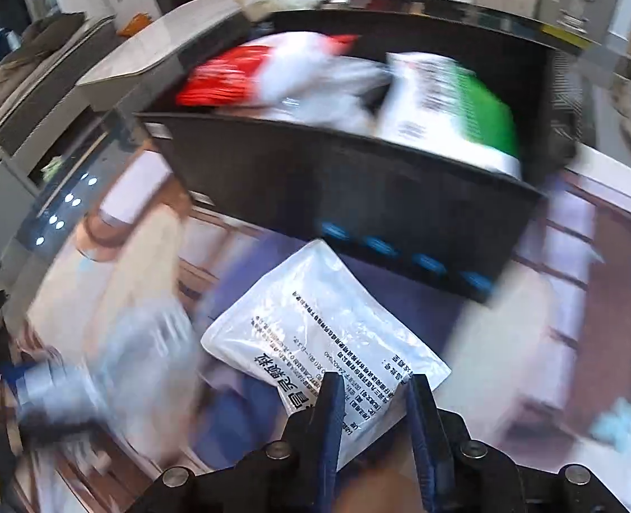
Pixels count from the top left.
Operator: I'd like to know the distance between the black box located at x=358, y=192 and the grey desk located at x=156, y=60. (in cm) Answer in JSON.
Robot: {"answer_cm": 83.7}
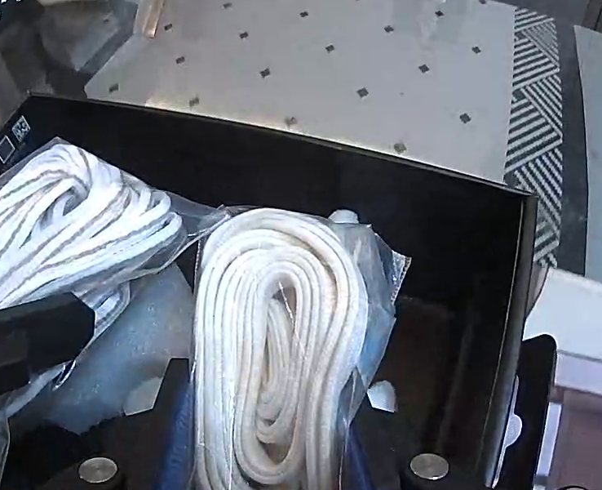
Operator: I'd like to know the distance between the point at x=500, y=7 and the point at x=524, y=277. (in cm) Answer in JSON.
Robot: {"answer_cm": 28.3}
